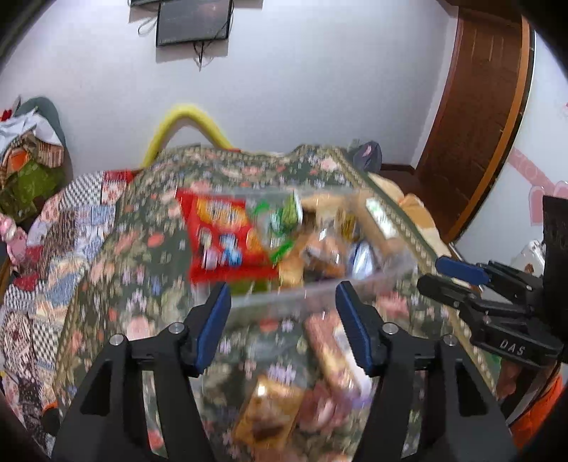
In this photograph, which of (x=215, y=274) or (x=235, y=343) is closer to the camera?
(x=215, y=274)

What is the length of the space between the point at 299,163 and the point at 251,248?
0.41m

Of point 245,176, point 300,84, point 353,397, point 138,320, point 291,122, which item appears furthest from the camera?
point 291,122

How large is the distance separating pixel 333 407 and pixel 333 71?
1.59m

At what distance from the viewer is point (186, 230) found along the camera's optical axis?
1.004ft

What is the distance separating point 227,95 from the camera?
1.08 meters

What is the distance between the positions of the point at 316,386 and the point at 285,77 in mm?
1432

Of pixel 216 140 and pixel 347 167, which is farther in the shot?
pixel 216 140

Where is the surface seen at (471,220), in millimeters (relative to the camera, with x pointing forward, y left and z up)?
(942, -1109, 57)

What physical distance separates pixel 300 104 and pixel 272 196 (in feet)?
4.09

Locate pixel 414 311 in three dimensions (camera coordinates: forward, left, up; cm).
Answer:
(25.4, -18.4, -11.6)

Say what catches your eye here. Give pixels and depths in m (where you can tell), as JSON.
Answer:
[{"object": "red crisp bag", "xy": [220, 238], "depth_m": 0.193}, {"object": "green pea packet", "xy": [289, 217], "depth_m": 0.271}, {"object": "patchwork quilt", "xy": [53, 249]}, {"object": "clear plastic bin", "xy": [320, 288]}]

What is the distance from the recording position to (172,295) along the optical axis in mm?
236

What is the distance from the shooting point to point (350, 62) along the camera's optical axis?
1107mm

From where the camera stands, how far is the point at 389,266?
22.7 cm

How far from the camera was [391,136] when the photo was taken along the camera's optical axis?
1677 mm

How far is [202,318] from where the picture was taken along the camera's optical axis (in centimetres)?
8.2

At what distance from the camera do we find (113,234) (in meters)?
0.33
